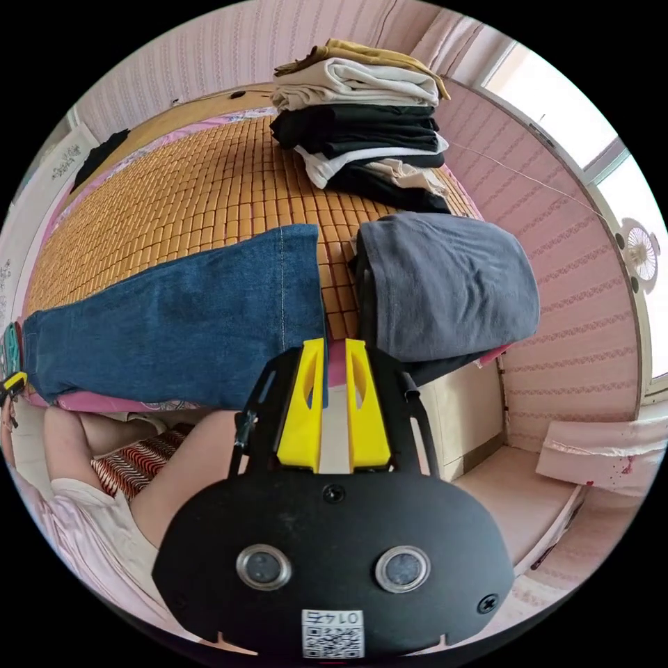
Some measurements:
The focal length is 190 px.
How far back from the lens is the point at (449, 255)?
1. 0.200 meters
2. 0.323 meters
1
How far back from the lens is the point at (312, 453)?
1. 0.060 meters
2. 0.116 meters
1
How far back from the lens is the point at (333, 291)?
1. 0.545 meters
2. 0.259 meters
2
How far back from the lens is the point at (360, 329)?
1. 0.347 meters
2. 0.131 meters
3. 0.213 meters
3
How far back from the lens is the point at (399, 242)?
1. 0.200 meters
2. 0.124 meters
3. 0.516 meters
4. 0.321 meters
1
